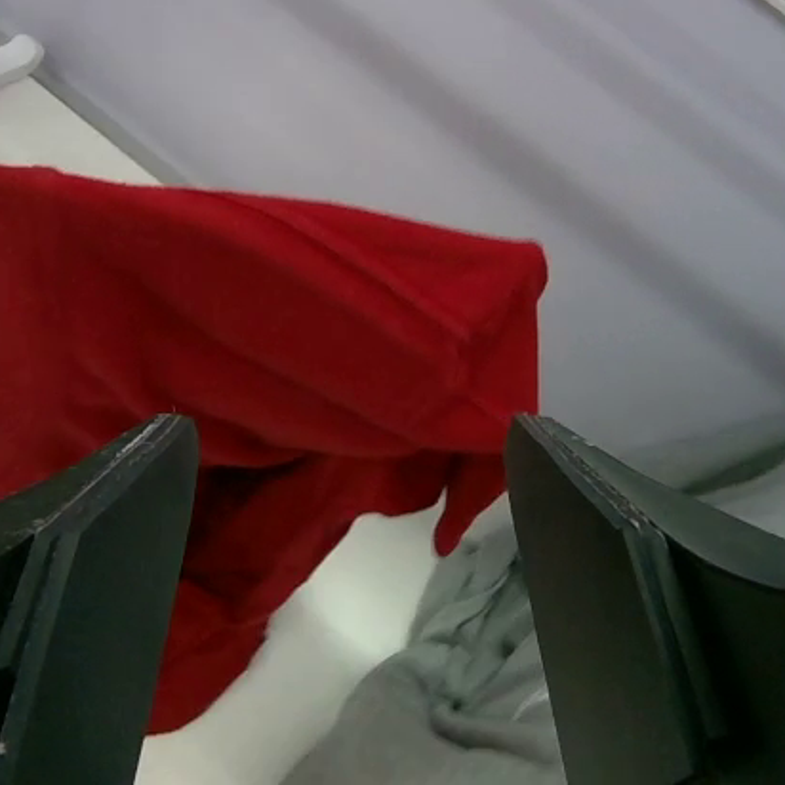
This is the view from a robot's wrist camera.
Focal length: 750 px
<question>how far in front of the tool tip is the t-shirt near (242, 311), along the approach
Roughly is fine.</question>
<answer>Around 0.07 m forward.</answer>
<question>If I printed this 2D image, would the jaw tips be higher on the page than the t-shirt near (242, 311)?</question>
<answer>No.</answer>
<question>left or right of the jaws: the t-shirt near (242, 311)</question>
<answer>The t-shirt near (242, 311)? left.</answer>
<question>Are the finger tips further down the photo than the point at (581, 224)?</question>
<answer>Yes.</answer>
